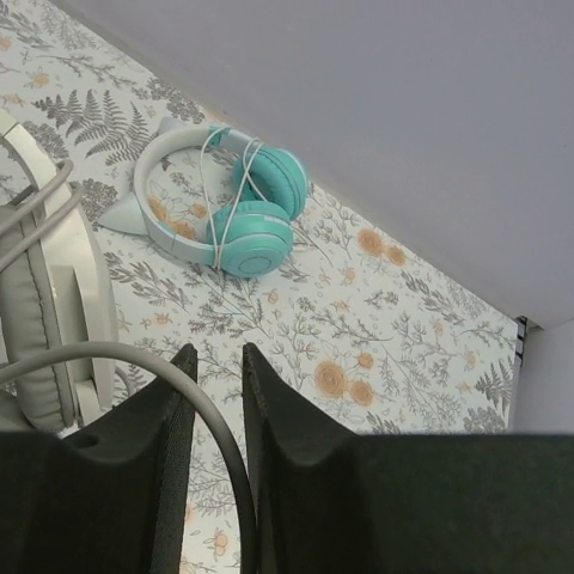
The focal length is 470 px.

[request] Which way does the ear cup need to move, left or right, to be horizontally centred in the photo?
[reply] right
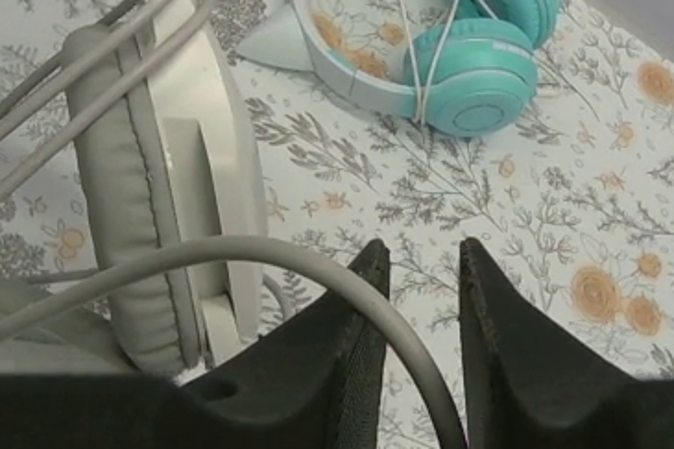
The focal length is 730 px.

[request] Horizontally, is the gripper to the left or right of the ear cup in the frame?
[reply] right
